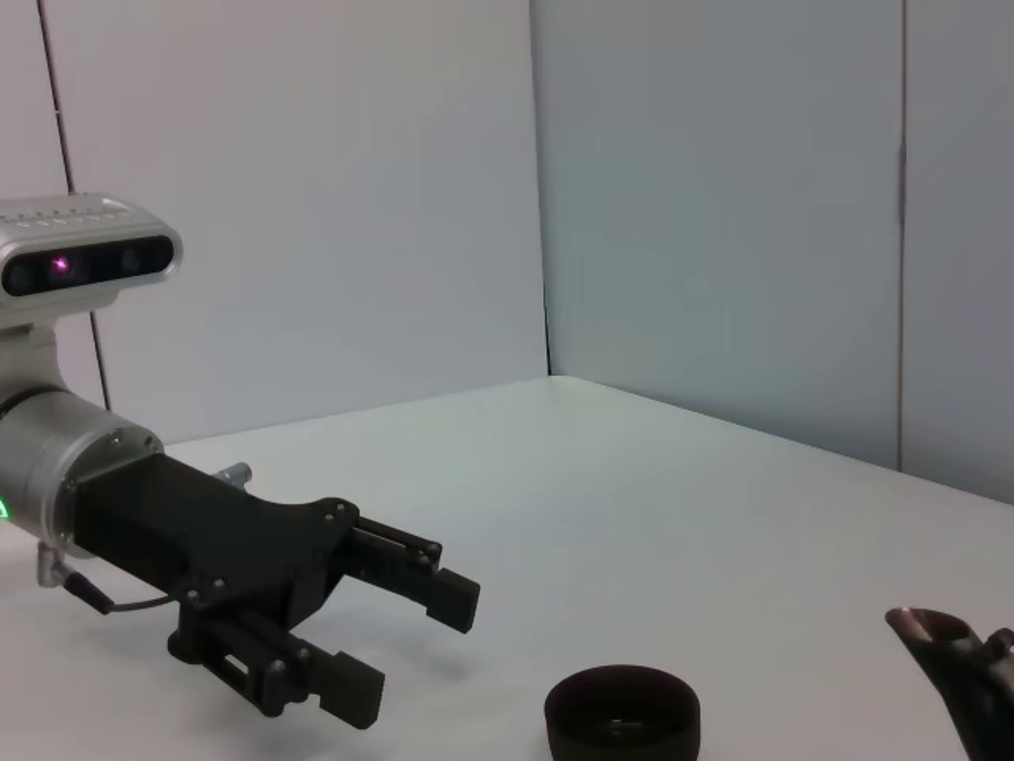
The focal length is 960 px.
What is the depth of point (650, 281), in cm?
82.4
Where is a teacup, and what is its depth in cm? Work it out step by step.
Location: (620, 723)
Edges: (544, 712), (699, 712)
Span in the image = 699 - 544 = 155 px
True span ≈ 5.4 cm
Depth = focal length * true span / span in the image = 960 * 5.4 / 155 = 33.4 cm
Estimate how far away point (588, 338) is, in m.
0.919
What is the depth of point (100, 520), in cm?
34.2
